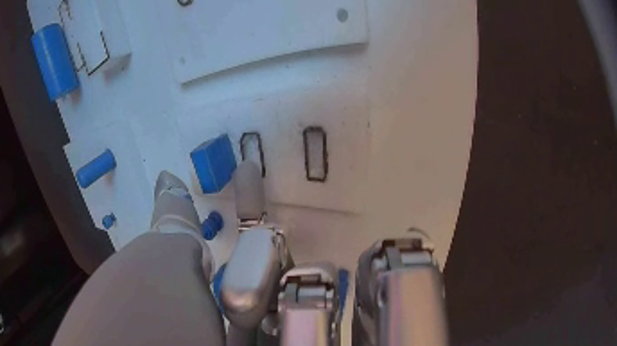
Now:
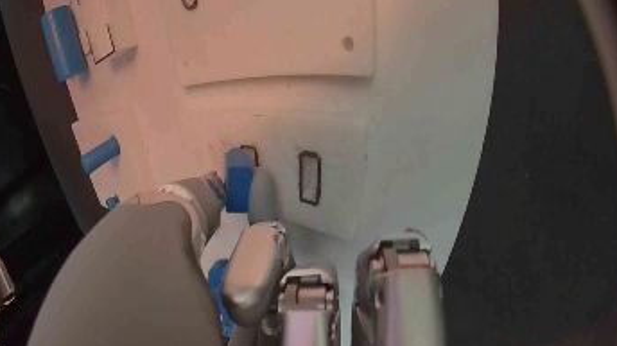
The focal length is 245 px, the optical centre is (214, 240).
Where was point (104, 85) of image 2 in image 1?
[98, 98]
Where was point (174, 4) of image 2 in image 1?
[169, 3]
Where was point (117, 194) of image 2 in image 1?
[113, 211]
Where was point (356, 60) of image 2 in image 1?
[350, 29]
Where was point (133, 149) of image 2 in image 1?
[129, 161]
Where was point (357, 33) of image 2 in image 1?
[350, 4]
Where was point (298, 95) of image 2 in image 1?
[297, 75]
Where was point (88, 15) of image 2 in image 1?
[80, 28]
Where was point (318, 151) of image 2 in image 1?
[322, 124]
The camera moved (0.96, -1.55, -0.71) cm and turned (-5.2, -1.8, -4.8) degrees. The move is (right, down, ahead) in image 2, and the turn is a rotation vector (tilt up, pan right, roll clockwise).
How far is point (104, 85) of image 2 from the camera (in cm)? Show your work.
Match in image 1: (98, 98)
Lens distortion: too large to triangulate
Estimated depth ~ 20.4 cm
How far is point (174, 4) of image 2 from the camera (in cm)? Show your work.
Match in image 1: (169, 3)
Lens distortion: too large to triangulate
Estimated depth ~ 11.2 cm
